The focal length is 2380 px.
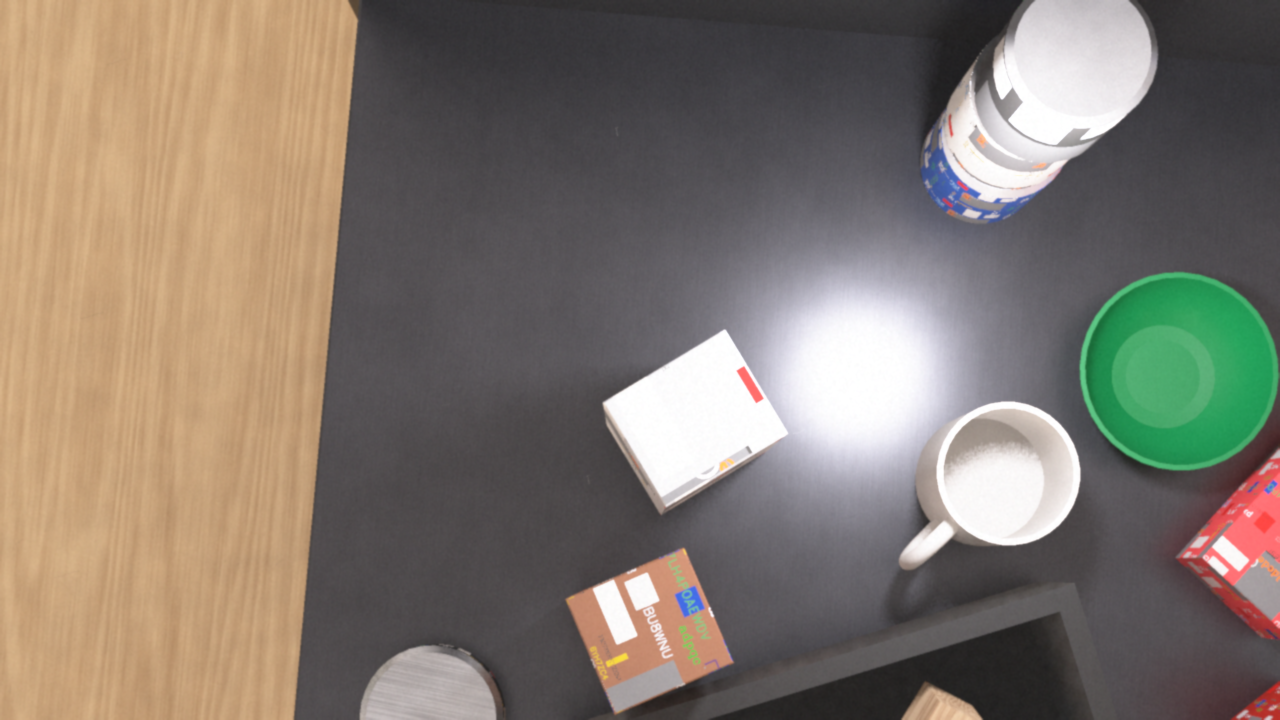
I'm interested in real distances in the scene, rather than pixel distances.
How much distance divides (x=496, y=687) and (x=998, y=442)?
1.112 ft

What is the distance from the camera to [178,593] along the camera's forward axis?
2.347m

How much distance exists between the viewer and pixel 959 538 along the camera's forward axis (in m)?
1.423

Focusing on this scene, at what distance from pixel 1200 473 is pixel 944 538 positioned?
0.645 ft

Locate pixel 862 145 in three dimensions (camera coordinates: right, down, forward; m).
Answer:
(0.138, -0.133, 1.474)

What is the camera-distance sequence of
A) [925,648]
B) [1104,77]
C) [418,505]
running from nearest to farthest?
[1104,77]
[925,648]
[418,505]

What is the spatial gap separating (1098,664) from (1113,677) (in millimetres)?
125

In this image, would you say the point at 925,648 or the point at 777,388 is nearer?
the point at 925,648

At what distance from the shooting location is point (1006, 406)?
135.5 centimetres

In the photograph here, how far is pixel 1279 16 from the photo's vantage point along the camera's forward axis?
1.356 metres

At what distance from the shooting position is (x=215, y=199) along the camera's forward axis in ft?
7.811

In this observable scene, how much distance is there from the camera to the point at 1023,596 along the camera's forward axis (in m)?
1.351

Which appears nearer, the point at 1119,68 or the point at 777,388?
the point at 1119,68

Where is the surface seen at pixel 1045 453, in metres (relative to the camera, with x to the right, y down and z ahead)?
(0.243, 0.056, 1.428)

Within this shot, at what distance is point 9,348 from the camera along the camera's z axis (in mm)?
2367

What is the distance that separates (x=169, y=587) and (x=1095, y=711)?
124.9 centimetres

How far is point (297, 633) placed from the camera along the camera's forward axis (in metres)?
2.344
